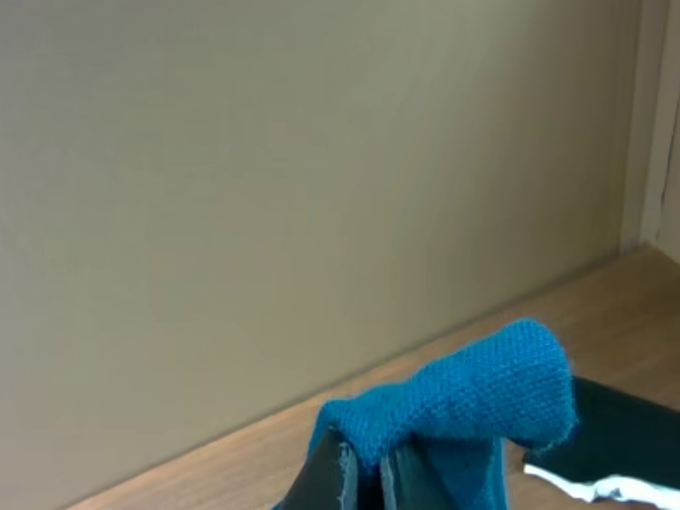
Query: Which is nearest the camera out of pixel (340, 105) and pixel (16, 462)?
Result: Pixel (340, 105).
Query: what is distance between pixel (400, 179) and pixel (16, 462)
Give it in mm. No need to be exact.
Result: 615 mm.
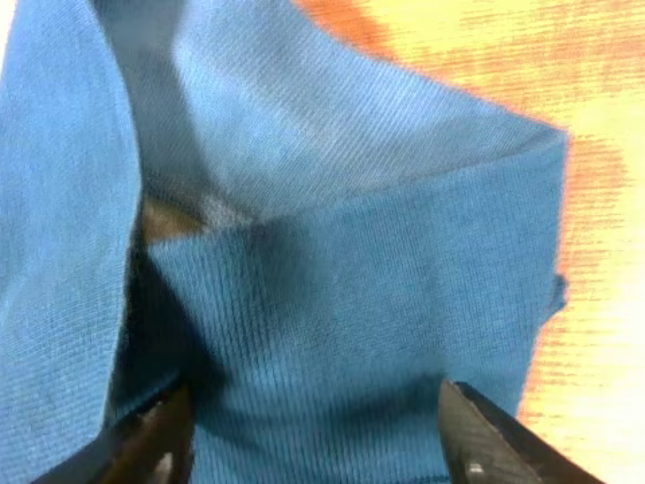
Query: Which is nearest the camera out of pixel (630, 135) and pixel (324, 20)?
Result: Pixel (630, 135).
Query: what is distance between pixel (602, 129) and pixel (630, 135)
Give it in mm. No need to be exact.
Result: 8 mm.
